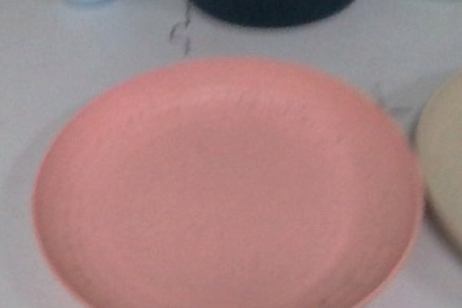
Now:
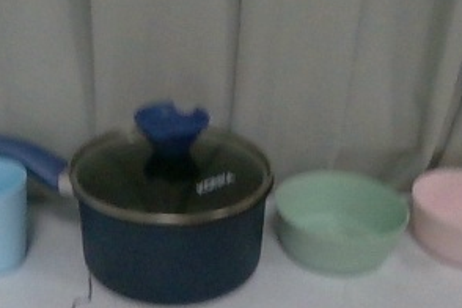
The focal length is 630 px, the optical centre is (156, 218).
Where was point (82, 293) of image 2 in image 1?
[180, 19]
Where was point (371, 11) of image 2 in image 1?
out of view
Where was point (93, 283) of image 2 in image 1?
[191, 10]
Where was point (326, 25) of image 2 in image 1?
out of view
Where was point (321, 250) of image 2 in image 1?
out of view
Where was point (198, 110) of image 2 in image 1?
out of view
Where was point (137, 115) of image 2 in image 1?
out of view
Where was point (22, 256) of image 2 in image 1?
out of view
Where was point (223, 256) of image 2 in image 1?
out of view
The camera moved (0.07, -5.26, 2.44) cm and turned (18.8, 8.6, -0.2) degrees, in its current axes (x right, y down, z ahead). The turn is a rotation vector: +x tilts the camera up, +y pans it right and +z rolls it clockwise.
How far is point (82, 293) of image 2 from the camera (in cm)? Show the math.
Same point in image 1: (180, 19)
Lens distortion: small
Without the rotation = (180, 19) rotated by (-18.8, -8.6, 0.2) degrees = (86, 232)
Shift in y = 232 − 293 = -61 px
Pixels from centre = 232 − 218 = 14 px
Depth = (focal length × move down − pixels from centre × move ahead) / shift = (630 × (-5.26) − 14 × 2.44) / (-61) = (-3313.8 − 34.16) / (-61) = -3347.96 / (-61) = 54.9 cm
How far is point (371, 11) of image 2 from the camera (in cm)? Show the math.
Same point in image 1: out of view, so can't triangulate
Estimated depth ≈ 54.0 cm
